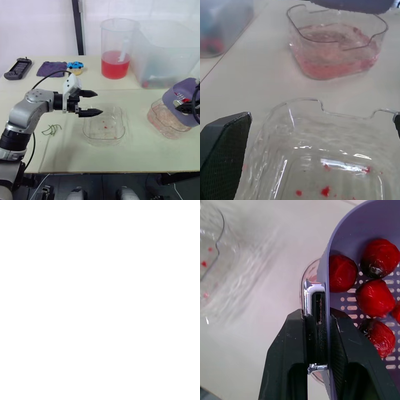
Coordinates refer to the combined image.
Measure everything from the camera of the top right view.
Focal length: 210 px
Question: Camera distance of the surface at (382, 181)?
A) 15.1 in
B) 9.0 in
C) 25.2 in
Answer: B) 9.0 in

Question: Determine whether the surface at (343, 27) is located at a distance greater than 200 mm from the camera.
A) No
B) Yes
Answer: B) Yes

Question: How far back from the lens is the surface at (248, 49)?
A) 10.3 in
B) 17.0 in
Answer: B) 17.0 in

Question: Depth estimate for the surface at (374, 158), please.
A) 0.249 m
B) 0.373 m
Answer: A) 0.249 m

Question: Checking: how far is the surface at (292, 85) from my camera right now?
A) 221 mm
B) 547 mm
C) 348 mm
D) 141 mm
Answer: C) 348 mm

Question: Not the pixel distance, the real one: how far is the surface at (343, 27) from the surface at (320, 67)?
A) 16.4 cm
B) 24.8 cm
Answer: A) 16.4 cm

